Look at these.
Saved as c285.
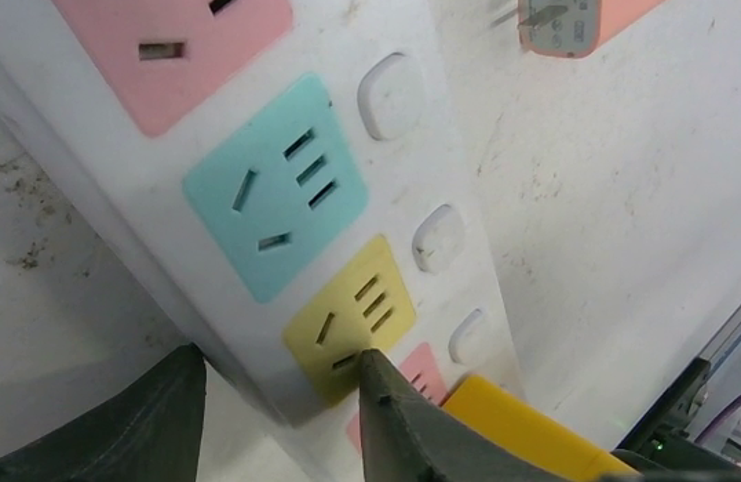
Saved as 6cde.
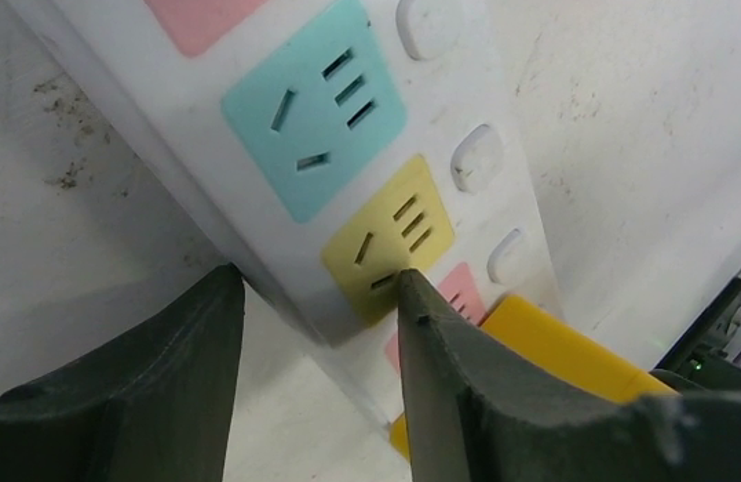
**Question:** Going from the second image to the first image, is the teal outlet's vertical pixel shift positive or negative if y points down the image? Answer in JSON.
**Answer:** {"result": "positive"}

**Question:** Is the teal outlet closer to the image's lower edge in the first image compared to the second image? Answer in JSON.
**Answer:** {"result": "yes"}

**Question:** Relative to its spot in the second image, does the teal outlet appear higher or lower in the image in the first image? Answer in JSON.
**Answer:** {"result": "lower"}

